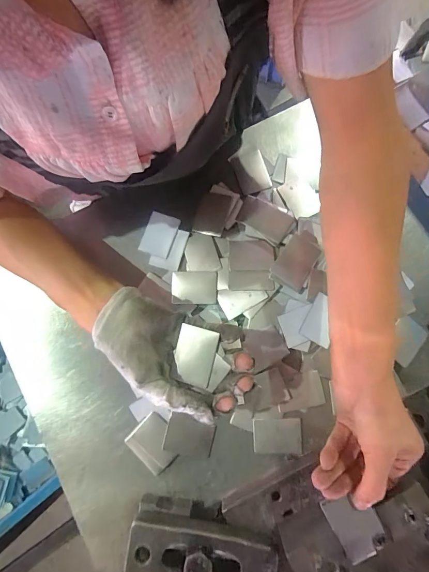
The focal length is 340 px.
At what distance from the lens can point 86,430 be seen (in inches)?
14.08

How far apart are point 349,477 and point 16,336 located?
0.352m

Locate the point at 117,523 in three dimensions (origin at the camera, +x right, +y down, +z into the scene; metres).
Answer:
(-0.096, 0.236, 0.336)

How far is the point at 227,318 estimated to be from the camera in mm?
358

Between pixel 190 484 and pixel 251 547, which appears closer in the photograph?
pixel 251 547

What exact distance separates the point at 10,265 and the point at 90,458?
0.211m

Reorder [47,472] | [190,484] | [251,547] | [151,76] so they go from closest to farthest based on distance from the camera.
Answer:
[151,76], [251,547], [190,484], [47,472]

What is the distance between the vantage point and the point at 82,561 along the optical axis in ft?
3.534

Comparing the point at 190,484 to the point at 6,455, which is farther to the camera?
the point at 6,455

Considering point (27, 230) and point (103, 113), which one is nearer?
point (103, 113)

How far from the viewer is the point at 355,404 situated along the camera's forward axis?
251 mm

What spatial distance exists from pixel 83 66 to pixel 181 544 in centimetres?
38.0

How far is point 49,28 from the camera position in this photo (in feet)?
0.588

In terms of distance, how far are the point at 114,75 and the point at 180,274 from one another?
0.196 metres

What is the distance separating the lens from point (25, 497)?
1.887ft

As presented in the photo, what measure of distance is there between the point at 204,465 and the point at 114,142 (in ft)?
1.013

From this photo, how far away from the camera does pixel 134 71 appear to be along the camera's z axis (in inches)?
8.04

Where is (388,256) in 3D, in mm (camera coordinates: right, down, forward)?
(126, -21, 245)

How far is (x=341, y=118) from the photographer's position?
0.236 m

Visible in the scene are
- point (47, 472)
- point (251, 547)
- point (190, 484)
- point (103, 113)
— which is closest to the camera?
point (103, 113)

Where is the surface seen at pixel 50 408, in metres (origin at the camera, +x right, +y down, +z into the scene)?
(-0.172, 0.129, 0.356)

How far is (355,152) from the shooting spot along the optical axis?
9.43 inches

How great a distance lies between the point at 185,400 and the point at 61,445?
183 mm
